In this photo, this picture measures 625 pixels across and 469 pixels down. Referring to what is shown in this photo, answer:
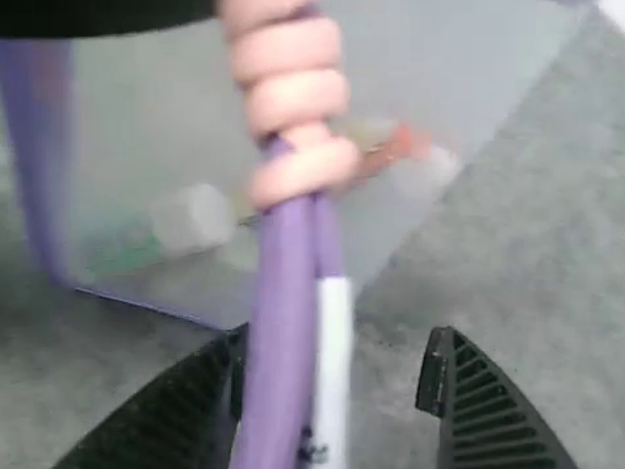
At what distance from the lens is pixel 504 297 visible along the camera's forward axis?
32.4 centimetres

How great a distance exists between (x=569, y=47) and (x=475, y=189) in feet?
0.545

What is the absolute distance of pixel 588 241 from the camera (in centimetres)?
35.9

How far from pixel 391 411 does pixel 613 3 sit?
37.8 cm

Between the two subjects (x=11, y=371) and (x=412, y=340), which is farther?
(x=412, y=340)

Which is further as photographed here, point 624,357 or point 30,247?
point 624,357

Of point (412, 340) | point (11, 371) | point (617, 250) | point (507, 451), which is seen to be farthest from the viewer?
point (617, 250)

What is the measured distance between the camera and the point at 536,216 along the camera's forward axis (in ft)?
1.171

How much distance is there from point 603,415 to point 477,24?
0.832 feet

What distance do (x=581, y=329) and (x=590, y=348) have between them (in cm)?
1.1

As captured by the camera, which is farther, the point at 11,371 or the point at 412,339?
the point at 412,339

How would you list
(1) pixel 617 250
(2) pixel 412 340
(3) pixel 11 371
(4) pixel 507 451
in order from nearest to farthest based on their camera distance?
(4) pixel 507 451 < (3) pixel 11 371 < (2) pixel 412 340 < (1) pixel 617 250

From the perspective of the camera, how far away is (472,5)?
12.6cm

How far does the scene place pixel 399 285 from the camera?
310mm

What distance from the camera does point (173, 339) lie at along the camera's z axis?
0.876 feet

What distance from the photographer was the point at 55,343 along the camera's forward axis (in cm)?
25.3

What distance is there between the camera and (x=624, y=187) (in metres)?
0.389

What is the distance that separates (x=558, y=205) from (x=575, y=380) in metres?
0.110

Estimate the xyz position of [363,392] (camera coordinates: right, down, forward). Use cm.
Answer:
(2.4, 7.5, 27.9)

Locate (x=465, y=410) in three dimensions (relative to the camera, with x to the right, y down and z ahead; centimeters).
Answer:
(2.7, 3.1, 10.3)

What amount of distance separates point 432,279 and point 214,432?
232 mm

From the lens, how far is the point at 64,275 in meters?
0.252

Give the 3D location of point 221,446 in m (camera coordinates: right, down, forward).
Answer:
(-0.016, 0.037, 0.104)
